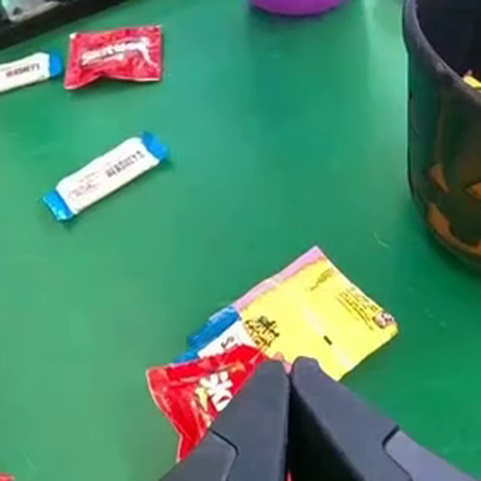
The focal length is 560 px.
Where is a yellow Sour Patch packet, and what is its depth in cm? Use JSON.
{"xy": [308, 315], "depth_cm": 32.3}
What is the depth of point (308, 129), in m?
0.41
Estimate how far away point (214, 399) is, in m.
0.29
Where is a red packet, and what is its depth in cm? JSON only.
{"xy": [118, 53], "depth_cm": 47.7}
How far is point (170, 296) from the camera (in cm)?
35.2
